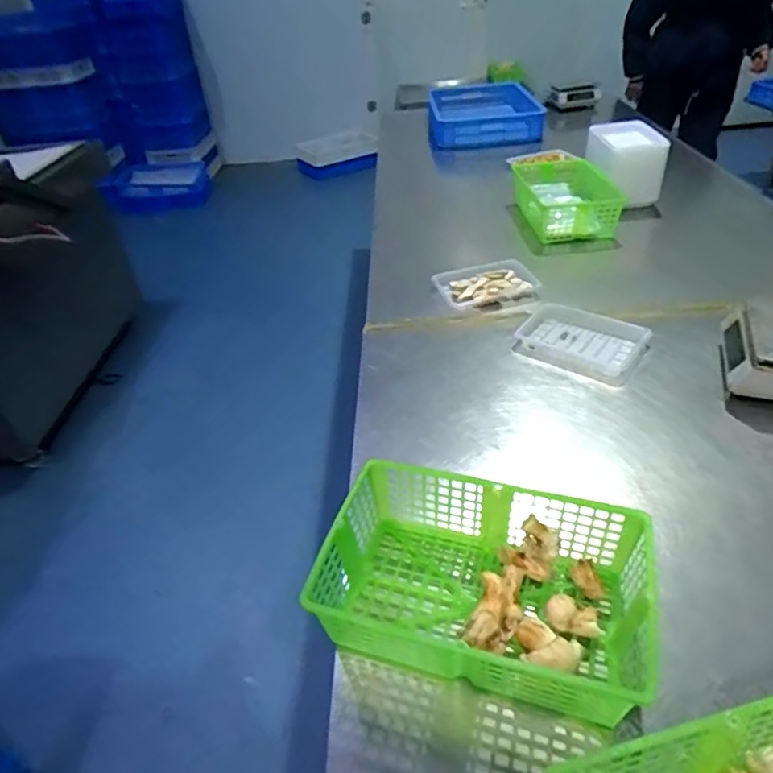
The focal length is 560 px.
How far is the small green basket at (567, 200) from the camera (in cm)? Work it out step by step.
Opposite edges: (514, 200), (624, 200)
True size ≈ 29.9 cm
Size in the image = 624 − 514 = 110 px
Depth = focal length × true size ÷ size in the image = 560 × 29.9 ÷ 110 = 152.2 cm
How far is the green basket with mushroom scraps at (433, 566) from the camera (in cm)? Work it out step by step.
Opposite edges: (314, 559), (658, 660)
True size ≈ 40.5 cm
Size in the image = √((658 − 314)² + (660 − 559)²) = 359 px
Depth = focal length × true size ÷ size in the image = 560 × 40.5 ÷ 359 = 63.2 cm
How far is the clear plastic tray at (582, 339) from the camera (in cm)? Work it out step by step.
Opposite edges: (523, 322), (639, 361)
True size ≈ 22.7 cm
Size in the image = √((639 − 523)² + (361 − 322)²) = 122 px
Depth = focal length × true size ÷ size in the image = 560 × 22.7 ÷ 122 = 104.2 cm
